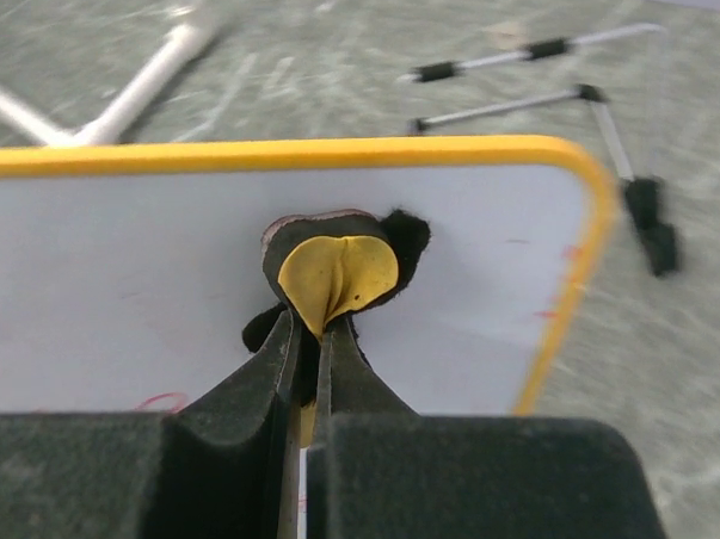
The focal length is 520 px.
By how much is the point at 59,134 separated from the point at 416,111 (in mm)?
353

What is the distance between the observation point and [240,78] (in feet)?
1.69

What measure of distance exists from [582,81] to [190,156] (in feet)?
1.32

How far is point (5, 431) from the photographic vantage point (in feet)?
0.10

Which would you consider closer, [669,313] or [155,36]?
[669,313]

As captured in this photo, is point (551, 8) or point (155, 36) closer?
point (551, 8)

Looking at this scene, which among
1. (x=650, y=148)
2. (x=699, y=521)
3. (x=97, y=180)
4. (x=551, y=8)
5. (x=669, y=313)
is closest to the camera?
(x=97, y=180)

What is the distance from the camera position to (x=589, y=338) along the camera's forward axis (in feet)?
1.16

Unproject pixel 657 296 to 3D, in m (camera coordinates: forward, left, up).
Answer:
(0.354, -0.198, -0.018)

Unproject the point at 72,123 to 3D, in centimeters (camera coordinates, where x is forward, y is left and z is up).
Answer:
(54.3, 31.2, 15.9)

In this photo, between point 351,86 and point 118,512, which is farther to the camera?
point 351,86

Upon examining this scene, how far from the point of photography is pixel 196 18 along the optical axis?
517mm

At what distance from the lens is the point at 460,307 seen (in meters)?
0.15

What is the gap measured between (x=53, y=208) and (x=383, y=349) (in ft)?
0.34

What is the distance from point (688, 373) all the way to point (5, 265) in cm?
36.6

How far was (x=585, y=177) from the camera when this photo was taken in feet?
0.42

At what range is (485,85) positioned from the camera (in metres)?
0.45

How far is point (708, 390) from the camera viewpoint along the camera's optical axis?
0.33 meters

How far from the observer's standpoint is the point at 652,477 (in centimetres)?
31.4

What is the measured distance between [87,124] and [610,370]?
50.1cm

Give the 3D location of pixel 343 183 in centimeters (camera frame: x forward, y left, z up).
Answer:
(12.9, 0.4, 2.2)

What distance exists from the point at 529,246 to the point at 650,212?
26.1 centimetres

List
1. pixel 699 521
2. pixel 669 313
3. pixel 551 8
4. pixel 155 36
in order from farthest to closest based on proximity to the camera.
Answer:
pixel 155 36 > pixel 551 8 > pixel 669 313 > pixel 699 521
